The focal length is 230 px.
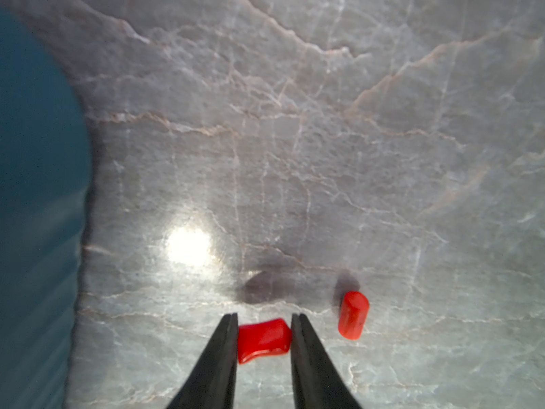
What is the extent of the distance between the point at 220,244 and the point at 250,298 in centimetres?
2.8

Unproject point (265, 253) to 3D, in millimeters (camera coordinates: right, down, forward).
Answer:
(-3, 19, 97)

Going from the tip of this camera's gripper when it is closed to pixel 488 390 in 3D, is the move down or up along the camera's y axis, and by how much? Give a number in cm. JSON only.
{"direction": "down", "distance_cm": 4.3}

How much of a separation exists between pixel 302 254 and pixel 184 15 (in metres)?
0.089

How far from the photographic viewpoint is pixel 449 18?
7.3 cm

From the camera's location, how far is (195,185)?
86 mm

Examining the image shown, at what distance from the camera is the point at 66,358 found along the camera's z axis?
10.9cm

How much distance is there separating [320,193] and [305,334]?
4.6 cm

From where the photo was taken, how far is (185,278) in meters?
0.099

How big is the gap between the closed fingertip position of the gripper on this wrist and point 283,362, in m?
0.034

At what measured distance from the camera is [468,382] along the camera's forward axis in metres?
0.126

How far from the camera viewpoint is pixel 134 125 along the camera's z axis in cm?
7.8

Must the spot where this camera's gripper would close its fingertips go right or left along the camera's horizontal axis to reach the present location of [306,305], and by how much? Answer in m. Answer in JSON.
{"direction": "right", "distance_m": 0.020}

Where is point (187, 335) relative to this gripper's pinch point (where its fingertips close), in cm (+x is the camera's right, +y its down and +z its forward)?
(-3.7, 1.0, 1.4)

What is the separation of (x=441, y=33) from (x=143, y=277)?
5.42 inches

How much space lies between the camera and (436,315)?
111 mm

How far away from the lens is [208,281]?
0.100 meters

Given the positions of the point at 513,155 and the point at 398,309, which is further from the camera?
the point at 398,309

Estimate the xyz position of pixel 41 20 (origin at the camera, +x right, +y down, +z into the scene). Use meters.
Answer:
(-0.072, -0.053, 0.067)

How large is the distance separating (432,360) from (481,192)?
8.2cm

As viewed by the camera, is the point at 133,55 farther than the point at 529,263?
No

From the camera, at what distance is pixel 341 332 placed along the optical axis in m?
0.103

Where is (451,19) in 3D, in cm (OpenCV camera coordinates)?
(5.5, -5.3, 7.3)

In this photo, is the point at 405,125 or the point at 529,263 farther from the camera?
the point at 529,263

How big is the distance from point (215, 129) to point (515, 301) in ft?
0.486
